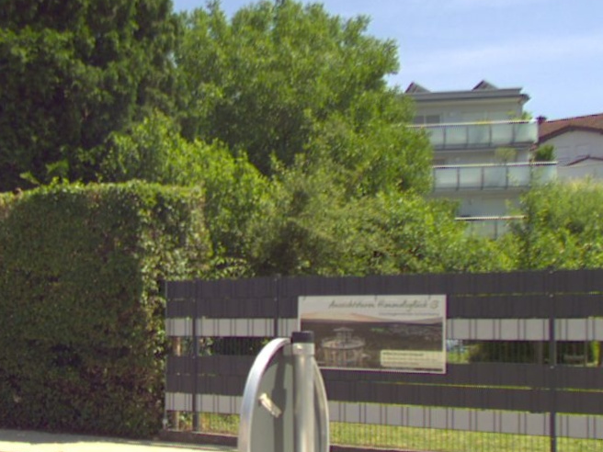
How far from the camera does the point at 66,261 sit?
10333mm

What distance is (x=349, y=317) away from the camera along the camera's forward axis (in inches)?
364

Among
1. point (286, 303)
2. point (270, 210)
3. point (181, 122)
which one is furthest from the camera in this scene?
point (181, 122)

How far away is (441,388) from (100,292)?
3698mm

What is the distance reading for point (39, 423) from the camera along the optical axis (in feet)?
34.5

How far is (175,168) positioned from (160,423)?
354 cm

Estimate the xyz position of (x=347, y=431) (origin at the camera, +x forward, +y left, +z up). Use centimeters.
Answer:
(984, -47, -208)

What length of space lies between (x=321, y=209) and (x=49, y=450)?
14.8 ft

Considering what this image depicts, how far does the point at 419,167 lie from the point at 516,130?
48.4ft

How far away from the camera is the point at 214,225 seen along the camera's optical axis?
11979 millimetres

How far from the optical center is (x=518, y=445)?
9227mm

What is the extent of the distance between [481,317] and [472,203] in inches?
1804

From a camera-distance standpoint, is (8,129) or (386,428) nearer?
(386,428)

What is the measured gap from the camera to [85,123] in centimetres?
1315

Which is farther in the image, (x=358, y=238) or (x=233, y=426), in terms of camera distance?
(x=358, y=238)

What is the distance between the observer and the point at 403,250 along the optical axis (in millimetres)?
12470

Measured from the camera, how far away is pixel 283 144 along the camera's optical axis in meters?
41.7

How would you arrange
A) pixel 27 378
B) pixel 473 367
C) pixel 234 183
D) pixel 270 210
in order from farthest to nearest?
pixel 234 183, pixel 270 210, pixel 27 378, pixel 473 367

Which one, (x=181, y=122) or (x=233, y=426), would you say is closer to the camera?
(x=233, y=426)

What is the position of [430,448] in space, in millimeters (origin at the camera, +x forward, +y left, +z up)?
(8982, -1160, -2022)

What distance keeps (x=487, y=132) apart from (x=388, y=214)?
43904 mm

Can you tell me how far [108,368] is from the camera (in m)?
10.2

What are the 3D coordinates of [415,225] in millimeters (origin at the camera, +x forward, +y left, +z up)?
(12372, -1355, -16)
